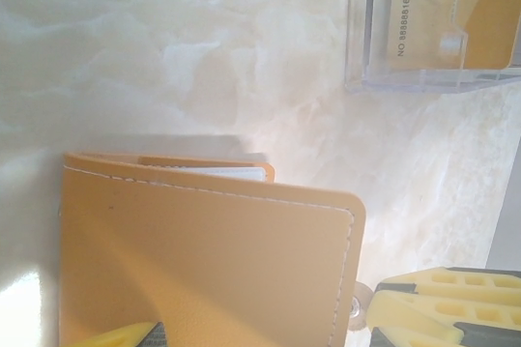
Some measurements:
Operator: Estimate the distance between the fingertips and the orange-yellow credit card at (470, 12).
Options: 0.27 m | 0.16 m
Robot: 0.16 m
